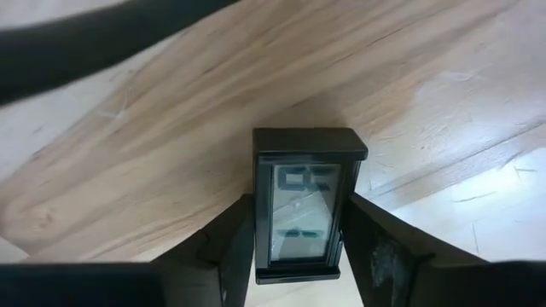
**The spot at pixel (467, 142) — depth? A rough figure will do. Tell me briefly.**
Somewhere near 0.11 metres.

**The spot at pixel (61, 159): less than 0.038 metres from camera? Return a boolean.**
False

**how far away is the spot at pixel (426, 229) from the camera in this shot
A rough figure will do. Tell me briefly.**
Somewhere near 0.13 metres.

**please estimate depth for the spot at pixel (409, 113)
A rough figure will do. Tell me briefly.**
Roughly 0.10 metres.

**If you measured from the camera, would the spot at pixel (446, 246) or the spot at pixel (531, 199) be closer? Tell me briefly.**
The spot at pixel (446, 246) is closer to the camera.

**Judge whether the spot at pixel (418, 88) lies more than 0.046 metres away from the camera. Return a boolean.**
True

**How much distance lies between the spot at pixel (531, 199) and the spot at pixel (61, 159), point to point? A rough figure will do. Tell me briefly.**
Close to 0.20 metres.

